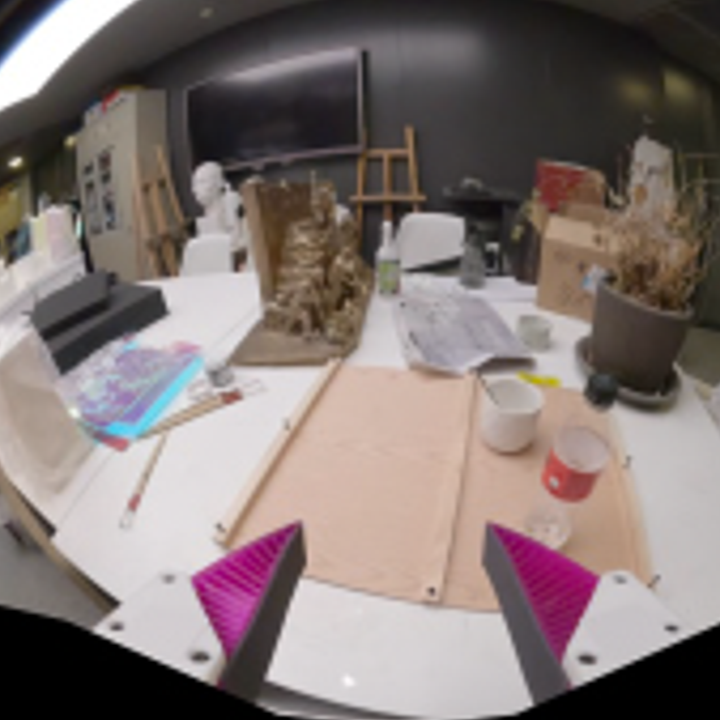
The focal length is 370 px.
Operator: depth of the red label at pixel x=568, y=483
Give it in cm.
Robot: Roughly 30.0 centimeters
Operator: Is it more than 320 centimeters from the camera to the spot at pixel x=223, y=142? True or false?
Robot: False
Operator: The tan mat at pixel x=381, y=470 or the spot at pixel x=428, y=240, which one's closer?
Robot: The tan mat at pixel x=381, y=470
